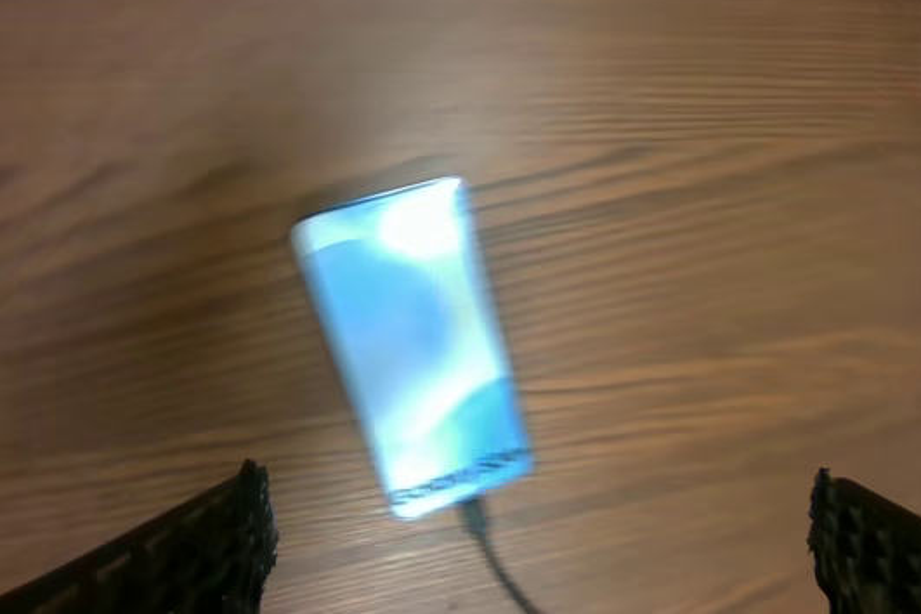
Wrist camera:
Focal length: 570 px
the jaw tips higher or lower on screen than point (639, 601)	higher
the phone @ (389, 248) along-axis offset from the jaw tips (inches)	7
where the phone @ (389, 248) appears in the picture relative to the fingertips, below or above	above
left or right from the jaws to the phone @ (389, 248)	left
